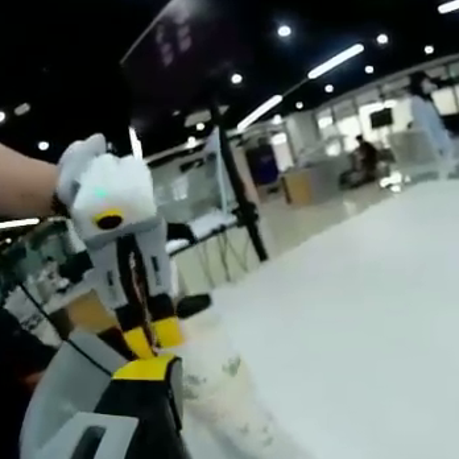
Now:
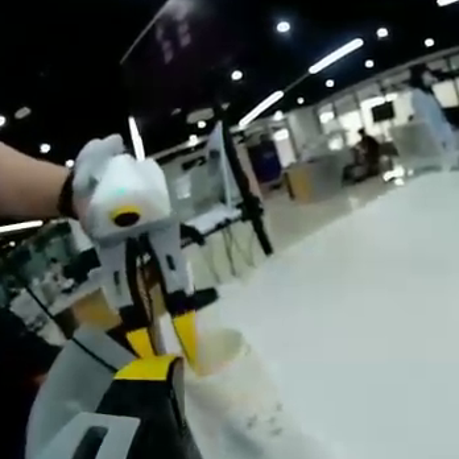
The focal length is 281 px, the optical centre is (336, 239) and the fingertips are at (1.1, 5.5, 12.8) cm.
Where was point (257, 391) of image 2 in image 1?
[249, 400]
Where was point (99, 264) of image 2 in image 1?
[92, 265]
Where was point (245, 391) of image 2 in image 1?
[237, 400]
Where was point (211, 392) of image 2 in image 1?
[203, 400]
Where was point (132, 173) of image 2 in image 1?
[115, 175]
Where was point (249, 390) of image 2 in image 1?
[241, 399]
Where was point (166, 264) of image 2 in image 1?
[151, 266]
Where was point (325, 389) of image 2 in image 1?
[317, 399]
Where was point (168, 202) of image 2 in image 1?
[153, 205]
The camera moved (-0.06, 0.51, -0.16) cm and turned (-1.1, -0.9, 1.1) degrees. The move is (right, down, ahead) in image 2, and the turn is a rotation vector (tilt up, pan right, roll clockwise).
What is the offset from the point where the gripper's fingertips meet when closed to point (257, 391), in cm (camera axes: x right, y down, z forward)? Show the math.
Same point in image 1: (249, 400)
Lens distortion: too large to triangulate
Depth: about 20.5 cm
Right of the camera: about -6.6 cm
Down from the camera: about 12.7 cm
From the fingertips = (right, down, depth) - fingertips = (-6.6, 12.7, 20.5) - (1.1, 5.5, 12.8) = (-7.7, 7.2, 7.7) cm
Between the fingers? no
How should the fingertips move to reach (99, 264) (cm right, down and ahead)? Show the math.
Same point in image 1: (92, 265)
Lens distortion: too large to triangulate
Depth: about 18.9 cm
Right of the camera: about -21.8 cm
Down from the camera: about 2.3 cm
From the fingertips = (right, down, depth) - fingertips = (-21.8, 2.3, 18.9) - (1.1, 5.5, 12.8) = (-22.9, -3.2, 6.1) cm
Between the fingers? no
